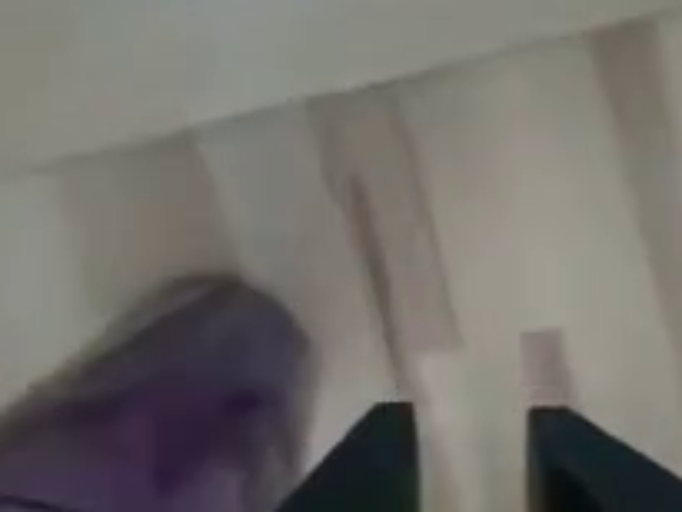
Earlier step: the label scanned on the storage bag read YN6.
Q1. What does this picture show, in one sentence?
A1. A blurry close view shows a purple object with a rounded end at the lower left, two dark gripper fingers at the bottom, and a pale surface with brownish-grey stripes and patches.

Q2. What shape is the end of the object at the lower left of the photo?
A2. Its end is rounded.

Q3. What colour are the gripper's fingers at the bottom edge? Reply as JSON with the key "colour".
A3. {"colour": "black"}

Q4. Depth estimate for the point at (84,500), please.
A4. 17.7 centimeters

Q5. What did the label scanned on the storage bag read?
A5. The label read YN6.

